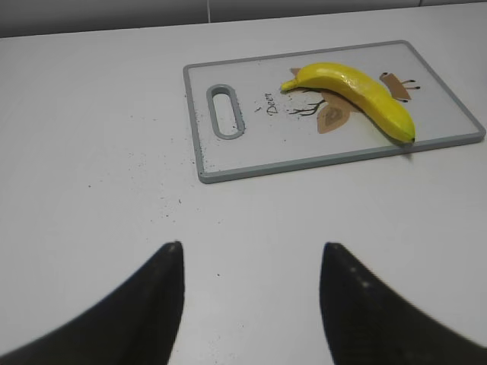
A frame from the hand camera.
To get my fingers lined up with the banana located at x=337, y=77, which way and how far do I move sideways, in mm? Right by 116 millimeters.
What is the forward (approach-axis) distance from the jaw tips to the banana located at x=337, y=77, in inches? 15.9 inches.
